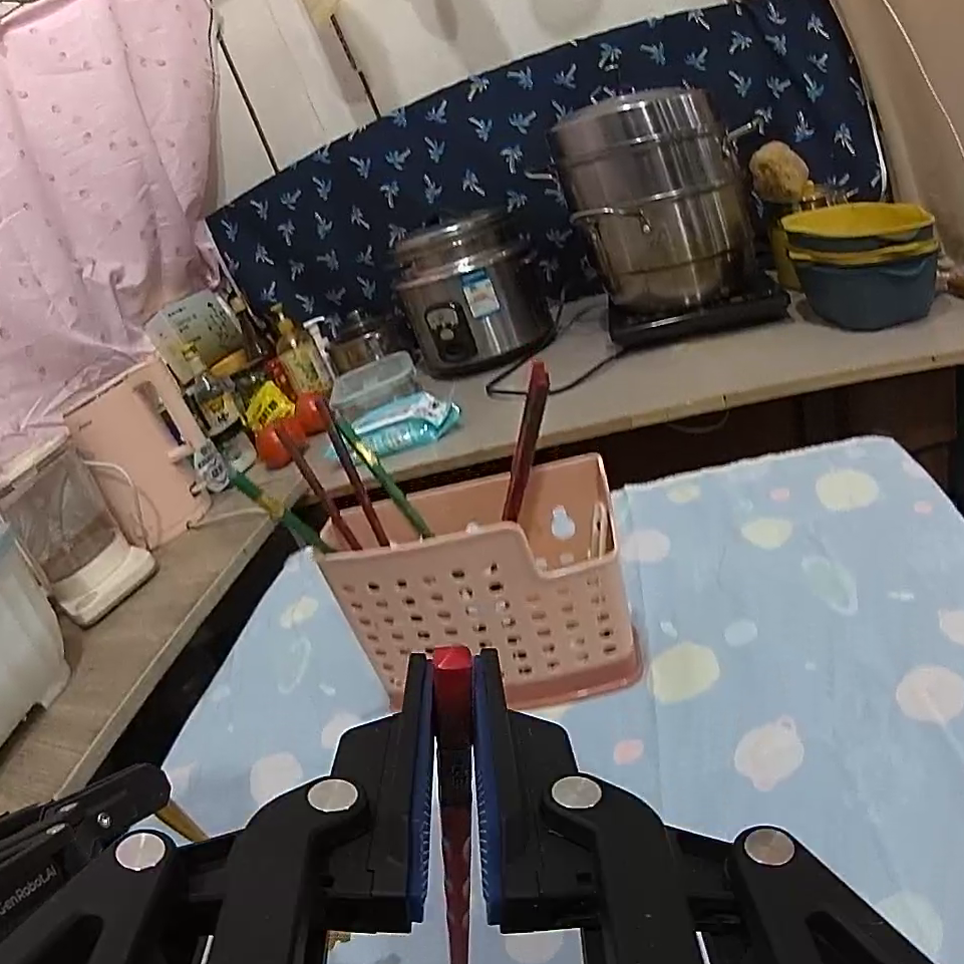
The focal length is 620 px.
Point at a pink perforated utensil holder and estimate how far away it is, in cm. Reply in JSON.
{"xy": [527, 590], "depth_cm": 36.6}
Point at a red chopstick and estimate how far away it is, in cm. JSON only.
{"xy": [538, 390], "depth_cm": 31.7}
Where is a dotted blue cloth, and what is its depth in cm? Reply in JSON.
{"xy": [850, 680], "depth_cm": 32.0}
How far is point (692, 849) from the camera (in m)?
0.07
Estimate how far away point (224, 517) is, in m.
0.80
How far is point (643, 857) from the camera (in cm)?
6.4
